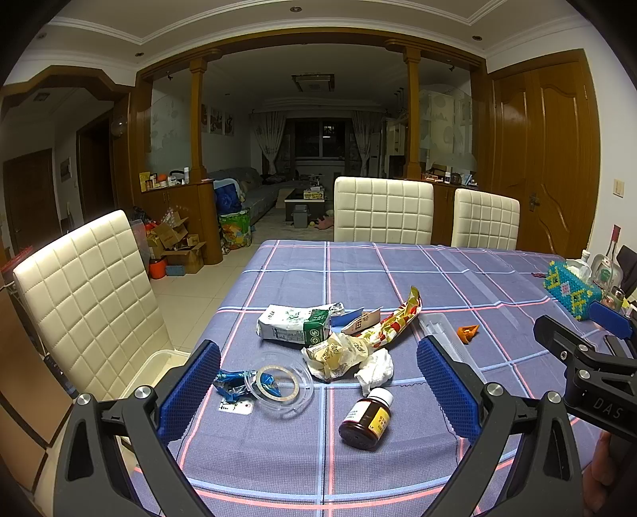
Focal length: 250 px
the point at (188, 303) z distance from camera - 177.2 centimeters.
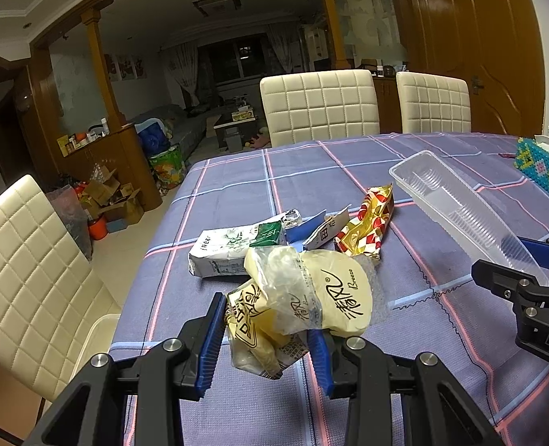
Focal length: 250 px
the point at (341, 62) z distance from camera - 172.6 centimeters.
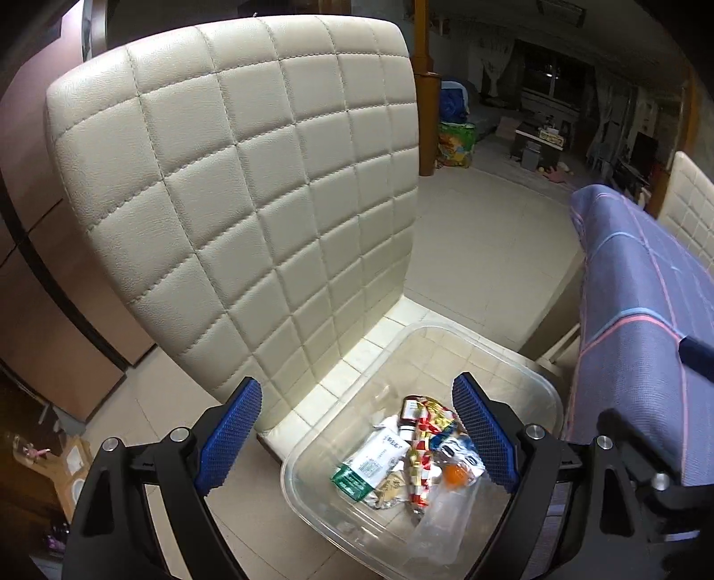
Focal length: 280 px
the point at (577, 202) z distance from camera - 41.1 centimeters.
